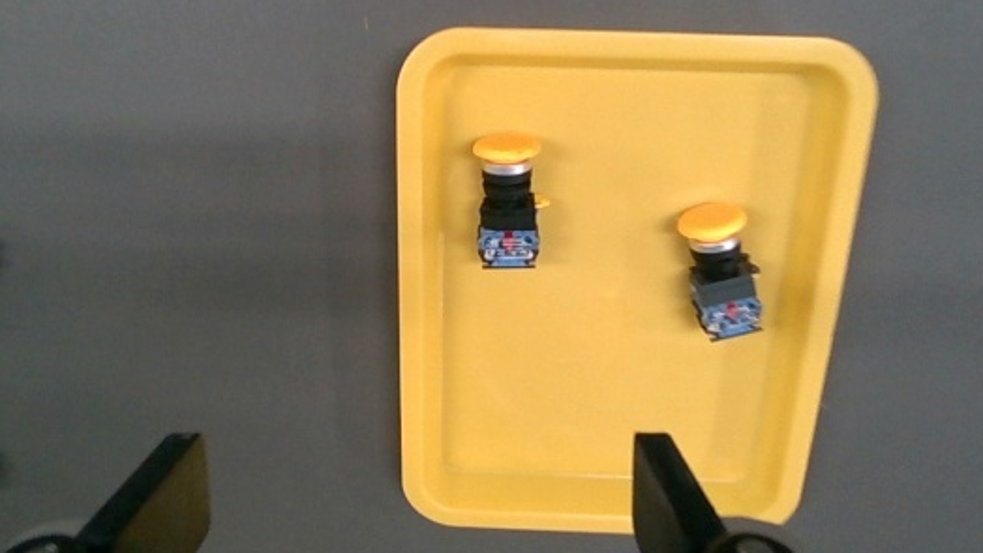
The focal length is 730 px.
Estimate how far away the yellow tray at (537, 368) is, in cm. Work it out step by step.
Real size ≈ 26.6 cm
Edges: (400, 275), (841, 288)
Apparent size = √((841 − 400)² + (288 − 275)²) = 441 px
Depth = focal length × real size ÷ apparent size = 730 × 26.6 ÷ 441 = 44.0 cm
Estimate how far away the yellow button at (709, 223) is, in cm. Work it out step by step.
Real size ≈ 3.8 cm
Edges: (678, 223), (745, 223)
Apparent size = 745 − 678 = 67 px
Depth = focal length × real size ÷ apparent size = 730 × 3.8 ÷ 67 = 41.4 cm
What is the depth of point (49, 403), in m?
0.52
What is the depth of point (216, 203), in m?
0.47
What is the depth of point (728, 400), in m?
0.49
